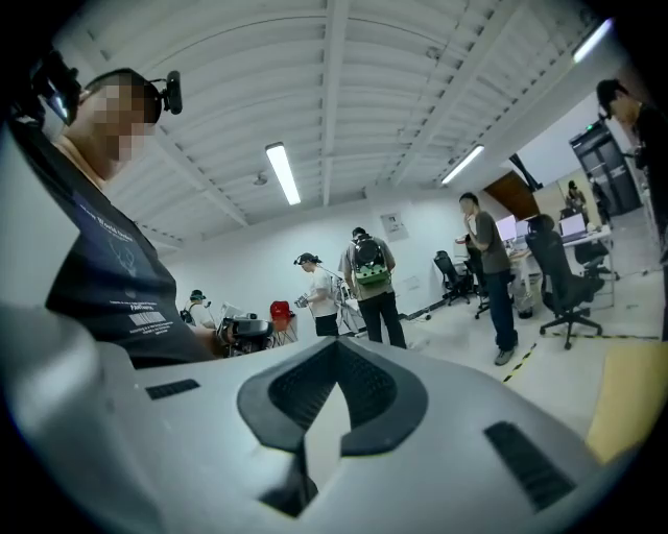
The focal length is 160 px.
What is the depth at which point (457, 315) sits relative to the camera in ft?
6.95

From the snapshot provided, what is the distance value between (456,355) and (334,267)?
2307mm

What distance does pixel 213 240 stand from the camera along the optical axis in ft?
9.48

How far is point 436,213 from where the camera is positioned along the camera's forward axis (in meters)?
3.31

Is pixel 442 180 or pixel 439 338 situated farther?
pixel 442 180

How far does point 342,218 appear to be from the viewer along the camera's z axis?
10.346ft

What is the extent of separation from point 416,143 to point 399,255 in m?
2.02

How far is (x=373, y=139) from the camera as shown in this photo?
1.92 metres

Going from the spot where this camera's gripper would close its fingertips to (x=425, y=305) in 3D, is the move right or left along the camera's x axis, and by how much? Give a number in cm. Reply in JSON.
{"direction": "right", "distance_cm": 182.6}

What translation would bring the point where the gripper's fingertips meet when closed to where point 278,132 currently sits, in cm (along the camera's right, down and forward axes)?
(-65.4, -154.5, 134.5)

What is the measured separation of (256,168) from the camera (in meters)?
1.88

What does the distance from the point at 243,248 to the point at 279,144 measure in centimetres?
229.9

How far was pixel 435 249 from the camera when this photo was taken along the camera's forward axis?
3120 mm

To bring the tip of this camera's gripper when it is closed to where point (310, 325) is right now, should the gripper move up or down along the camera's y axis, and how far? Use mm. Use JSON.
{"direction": "down", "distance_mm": 1122}

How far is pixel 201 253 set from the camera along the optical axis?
110.71 inches

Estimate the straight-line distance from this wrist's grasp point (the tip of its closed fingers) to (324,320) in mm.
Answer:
1929

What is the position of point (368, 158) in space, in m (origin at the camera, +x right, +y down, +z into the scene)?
(0.562, -1.762, 2.343)

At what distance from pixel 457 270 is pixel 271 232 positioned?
12.501ft

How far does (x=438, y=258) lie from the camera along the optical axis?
2824 millimetres

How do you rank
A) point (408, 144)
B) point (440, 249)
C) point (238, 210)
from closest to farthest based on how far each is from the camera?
point (408, 144) → point (238, 210) → point (440, 249)

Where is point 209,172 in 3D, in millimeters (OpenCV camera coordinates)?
(-1679, -1195, 1589)

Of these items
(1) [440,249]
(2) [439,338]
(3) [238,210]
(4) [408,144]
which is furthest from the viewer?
(1) [440,249]

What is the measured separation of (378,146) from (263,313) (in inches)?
137.98

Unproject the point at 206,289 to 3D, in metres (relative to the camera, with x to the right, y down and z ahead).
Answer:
(-2.680, 0.563, 2.700)

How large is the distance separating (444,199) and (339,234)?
2.94 m

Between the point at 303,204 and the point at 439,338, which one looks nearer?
the point at 439,338

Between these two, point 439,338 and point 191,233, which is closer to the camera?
point 439,338
